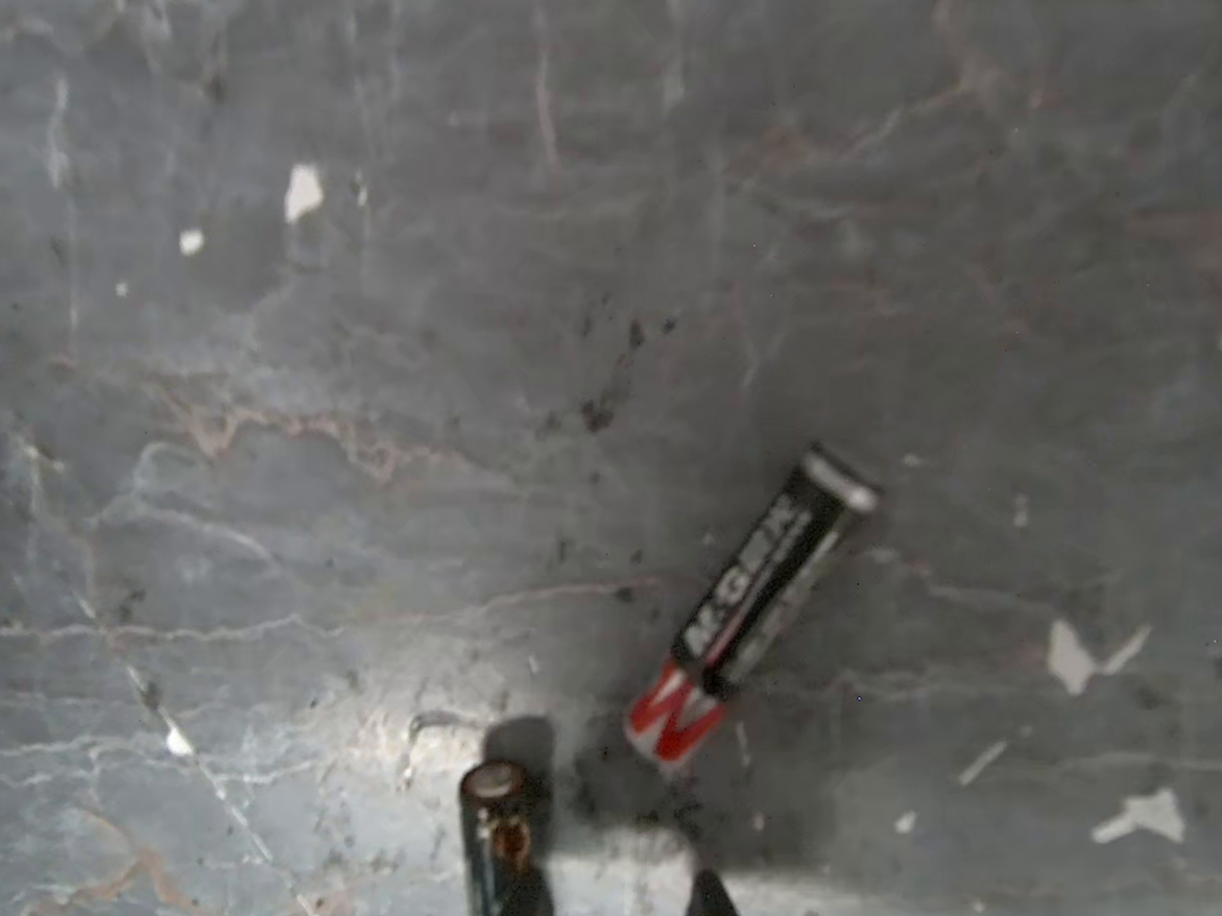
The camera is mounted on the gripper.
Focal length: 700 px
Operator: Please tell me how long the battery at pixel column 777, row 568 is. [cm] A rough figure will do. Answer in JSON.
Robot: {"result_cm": 4}
